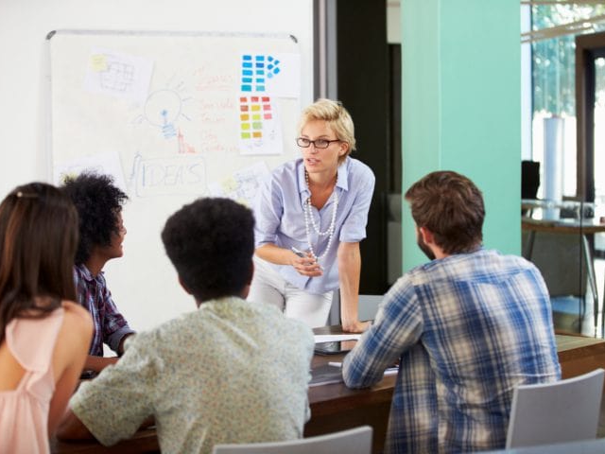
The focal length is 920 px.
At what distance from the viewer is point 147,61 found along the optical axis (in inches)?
182

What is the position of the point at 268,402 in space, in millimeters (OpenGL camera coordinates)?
(-66, -346, -1809)

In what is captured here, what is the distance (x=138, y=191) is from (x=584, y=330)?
8.52 ft

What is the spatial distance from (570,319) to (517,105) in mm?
1384

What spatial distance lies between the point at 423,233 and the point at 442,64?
7.47 ft

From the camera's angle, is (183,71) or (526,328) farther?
(183,71)

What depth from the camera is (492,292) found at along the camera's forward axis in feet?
7.13

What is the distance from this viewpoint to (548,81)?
5.11 m

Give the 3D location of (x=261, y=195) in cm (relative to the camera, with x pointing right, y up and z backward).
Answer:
(-17, 13, -372)

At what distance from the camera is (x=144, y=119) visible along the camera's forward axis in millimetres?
4602

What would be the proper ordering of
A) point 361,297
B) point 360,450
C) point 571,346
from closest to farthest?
point 360,450, point 571,346, point 361,297

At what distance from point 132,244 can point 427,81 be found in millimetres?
1684

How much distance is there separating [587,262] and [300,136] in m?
2.39

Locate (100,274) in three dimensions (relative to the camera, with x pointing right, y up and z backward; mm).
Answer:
(-615, -146, -2802)

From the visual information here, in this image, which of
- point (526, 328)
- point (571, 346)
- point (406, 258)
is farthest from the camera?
point (406, 258)

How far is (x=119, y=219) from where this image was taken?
2.78m

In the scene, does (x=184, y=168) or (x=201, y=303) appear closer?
(x=201, y=303)

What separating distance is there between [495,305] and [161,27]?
3021 millimetres

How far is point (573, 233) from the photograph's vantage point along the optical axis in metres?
5.12

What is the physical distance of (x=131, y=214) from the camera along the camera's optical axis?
4642mm

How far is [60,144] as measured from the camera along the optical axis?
450 cm

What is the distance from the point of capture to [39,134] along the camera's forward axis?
14.9 feet

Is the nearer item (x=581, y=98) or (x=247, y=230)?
(x=247, y=230)
